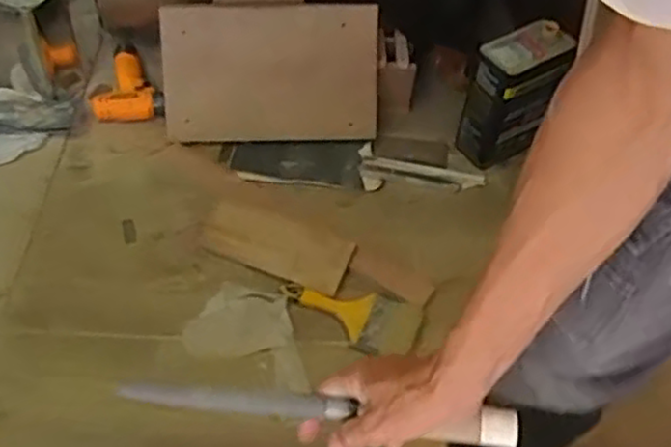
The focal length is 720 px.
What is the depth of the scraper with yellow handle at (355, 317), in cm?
115.7
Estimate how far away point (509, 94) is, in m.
1.291
